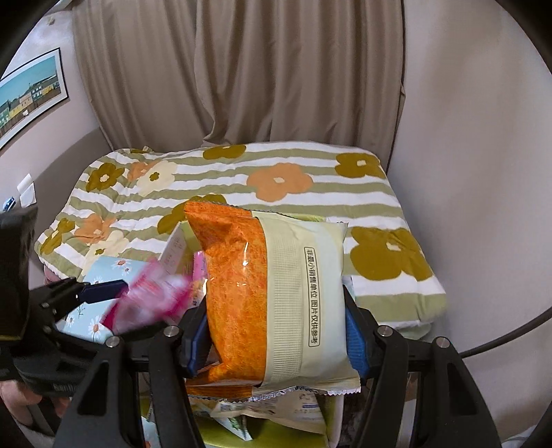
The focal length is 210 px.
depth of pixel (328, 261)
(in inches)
4.0 in

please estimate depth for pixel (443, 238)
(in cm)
61.3 cm

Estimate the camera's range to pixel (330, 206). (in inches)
30.0 in

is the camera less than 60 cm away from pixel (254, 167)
no

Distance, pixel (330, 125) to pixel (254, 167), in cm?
61.0 cm

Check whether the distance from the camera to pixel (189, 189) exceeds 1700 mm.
no

